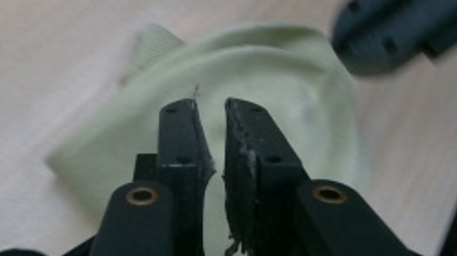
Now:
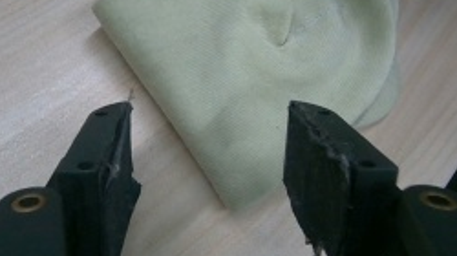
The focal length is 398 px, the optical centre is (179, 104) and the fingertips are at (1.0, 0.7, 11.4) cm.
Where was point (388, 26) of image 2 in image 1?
[346, 110]
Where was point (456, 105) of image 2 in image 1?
[431, 167]
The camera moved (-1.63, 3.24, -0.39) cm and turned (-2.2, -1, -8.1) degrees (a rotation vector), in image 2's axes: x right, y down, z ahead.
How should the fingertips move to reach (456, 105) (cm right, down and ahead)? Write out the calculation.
Same point in image 1: (431, 167)
Lens distortion: small
Corrected for the turn = (431, 167) rotated by (2.2, 1, 8.1) degrees = (429, 187)
Disparity in y = 187 − 105 = 82 px
Pixels from centre = 187 − 104 = 83 px
Depth = (focal length × move down − pixels from centre × move ahead) ÷ disparity = (398 × 3.24 − 83 × (-0.39)) ÷ 82 = (1289.52 − (-32.37)) ÷ 82 = 1321.89 ÷ 82 = 16.1 cm
Right of the camera = (x − centre x) × depth ÷ focal length = (456 − 179) × 16.1 ÷ 398 = 11.2 cm
Down from the camera = (y − centre y) × depth ÷ focal length = (105 − 104) × 16.1 ÷ 398 = 0.0 cm
Offset = (right, down, depth) − fingertips = (11.2, 0.0, 16.1) − (1.0, 0.7, 11.4) = (10.2, -0.7, 4.7) cm
Between the fingers? no
